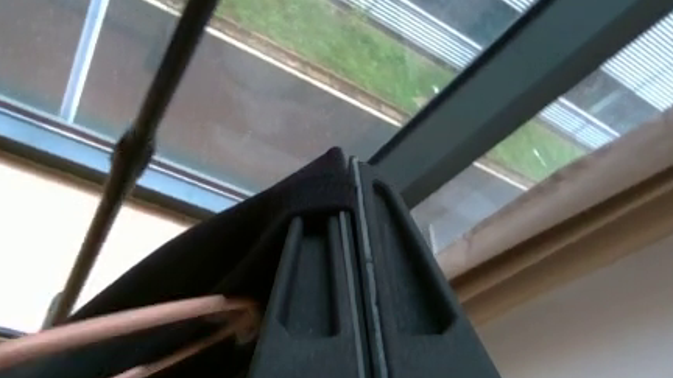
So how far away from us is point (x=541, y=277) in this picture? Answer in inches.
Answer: about 44.3 in
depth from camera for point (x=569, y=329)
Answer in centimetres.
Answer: about 110.9 cm
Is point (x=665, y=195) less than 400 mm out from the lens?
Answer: no
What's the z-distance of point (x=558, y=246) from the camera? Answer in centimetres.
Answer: about 106.0 cm
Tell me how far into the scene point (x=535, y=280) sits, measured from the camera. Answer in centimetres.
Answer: about 113.5 cm
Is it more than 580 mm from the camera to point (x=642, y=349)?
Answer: yes
